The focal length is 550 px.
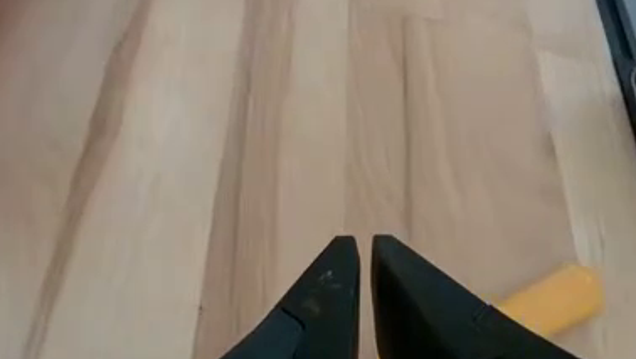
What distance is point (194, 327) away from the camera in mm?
167

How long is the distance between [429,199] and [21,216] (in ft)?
0.465

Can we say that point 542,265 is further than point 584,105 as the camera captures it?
No

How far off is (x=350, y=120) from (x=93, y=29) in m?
0.106

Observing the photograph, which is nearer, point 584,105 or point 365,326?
point 365,326

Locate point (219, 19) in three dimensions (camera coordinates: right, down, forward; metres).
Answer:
(-0.041, -0.067, 0.226)

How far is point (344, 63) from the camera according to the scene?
0.756 ft

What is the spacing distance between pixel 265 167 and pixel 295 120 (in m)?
0.025

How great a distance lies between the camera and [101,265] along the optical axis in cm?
17.0

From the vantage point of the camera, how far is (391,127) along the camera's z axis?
0.220 meters

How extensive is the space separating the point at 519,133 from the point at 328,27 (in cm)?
9.4

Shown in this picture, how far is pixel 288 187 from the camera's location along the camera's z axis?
0.647ft

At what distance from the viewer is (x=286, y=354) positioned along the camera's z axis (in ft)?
0.199

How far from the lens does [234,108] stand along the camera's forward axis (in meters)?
0.207

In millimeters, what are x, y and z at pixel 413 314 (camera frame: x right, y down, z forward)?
(13, 18, 75)

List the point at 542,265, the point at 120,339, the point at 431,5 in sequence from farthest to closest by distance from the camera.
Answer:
the point at 431,5 > the point at 542,265 > the point at 120,339

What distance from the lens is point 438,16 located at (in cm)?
25.7

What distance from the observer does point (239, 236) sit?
0.185m

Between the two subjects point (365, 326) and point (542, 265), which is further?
point (542, 265)

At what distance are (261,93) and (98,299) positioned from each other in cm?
9.6

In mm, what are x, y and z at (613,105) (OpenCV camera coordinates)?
(140, -35, 257)

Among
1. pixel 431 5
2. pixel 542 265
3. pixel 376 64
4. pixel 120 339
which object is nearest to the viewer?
pixel 120 339

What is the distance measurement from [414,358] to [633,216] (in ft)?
0.637
